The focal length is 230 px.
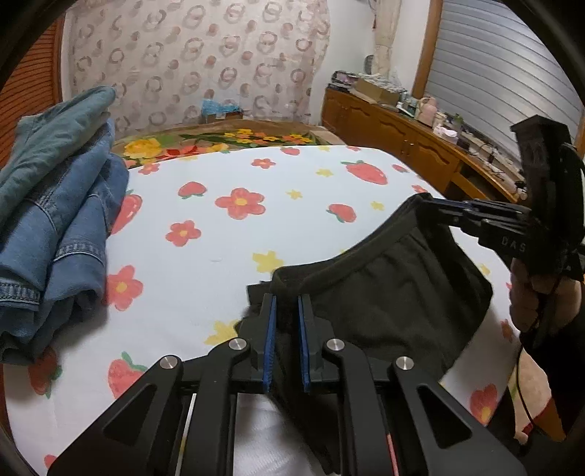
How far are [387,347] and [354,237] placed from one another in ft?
0.382

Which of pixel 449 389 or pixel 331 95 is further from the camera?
pixel 331 95

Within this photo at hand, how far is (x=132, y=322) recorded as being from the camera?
0.128 meters

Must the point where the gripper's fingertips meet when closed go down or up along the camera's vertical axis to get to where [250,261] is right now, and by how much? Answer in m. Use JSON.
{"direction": "up", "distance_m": 0.022}

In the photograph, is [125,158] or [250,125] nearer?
[125,158]

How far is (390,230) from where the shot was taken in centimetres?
20.5

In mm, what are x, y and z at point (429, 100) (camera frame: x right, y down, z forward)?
(1037, -1055, 1144)

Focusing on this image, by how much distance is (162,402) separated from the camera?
4.6 cm

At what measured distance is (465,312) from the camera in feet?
0.554

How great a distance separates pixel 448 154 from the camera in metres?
0.979

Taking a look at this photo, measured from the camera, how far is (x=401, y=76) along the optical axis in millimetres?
1359

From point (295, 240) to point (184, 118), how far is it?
1.888 meters

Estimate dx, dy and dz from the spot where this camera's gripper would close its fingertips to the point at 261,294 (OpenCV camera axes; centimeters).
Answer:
(-1.7, -0.1, 2.3)

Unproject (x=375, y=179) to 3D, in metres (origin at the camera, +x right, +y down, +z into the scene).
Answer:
(0.142, -0.106, 0.332)

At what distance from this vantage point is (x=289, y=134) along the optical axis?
1.165m

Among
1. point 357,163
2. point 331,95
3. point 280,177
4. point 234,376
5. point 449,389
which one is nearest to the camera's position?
point 234,376

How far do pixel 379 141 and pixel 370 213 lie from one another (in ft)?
4.910

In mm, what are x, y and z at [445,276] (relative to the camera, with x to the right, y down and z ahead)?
(166, 32, 194)

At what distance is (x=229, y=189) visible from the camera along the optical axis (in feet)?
0.826

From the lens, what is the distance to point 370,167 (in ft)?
1.183

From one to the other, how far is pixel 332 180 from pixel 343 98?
1.827m

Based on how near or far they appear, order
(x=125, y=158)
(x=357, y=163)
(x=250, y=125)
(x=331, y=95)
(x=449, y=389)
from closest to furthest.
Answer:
1. (x=449, y=389)
2. (x=357, y=163)
3. (x=125, y=158)
4. (x=250, y=125)
5. (x=331, y=95)

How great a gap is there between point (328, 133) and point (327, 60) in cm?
103.1

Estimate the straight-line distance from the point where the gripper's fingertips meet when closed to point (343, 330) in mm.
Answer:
50

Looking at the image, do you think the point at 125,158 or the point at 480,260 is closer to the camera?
the point at 480,260

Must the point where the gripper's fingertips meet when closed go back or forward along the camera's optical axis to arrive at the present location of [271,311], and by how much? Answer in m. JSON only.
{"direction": "back", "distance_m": 0.029}

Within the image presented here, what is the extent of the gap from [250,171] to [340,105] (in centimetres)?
188.4
